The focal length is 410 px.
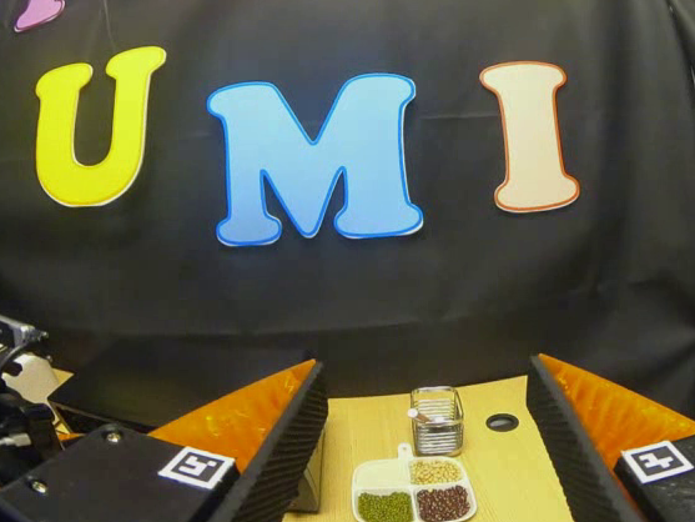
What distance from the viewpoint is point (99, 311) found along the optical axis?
0.679 metres

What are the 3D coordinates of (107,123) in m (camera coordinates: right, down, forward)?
(-0.445, -0.249, 0.585)

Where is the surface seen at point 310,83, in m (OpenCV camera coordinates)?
(-0.069, -0.315, 0.579)

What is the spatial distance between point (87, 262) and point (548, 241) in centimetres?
85.2

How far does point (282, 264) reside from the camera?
0.653m

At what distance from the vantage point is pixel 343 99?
58.4 cm

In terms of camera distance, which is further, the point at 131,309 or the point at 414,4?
the point at 131,309

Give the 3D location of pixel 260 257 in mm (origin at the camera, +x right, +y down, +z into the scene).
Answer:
(-144, -3, 651)

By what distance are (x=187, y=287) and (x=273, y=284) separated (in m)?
0.158

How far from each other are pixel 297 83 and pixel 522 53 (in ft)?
1.311

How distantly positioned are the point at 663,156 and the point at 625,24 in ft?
1.096

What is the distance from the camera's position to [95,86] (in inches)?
22.18

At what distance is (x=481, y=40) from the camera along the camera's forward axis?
22.04 inches

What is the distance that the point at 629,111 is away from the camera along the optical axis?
574 millimetres

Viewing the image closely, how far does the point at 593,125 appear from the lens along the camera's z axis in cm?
59.0

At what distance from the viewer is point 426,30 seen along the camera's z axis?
557 millimetres

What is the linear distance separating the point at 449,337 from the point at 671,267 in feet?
1.606

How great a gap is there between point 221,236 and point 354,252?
0.730 feet

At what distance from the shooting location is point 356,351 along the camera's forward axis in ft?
2.267
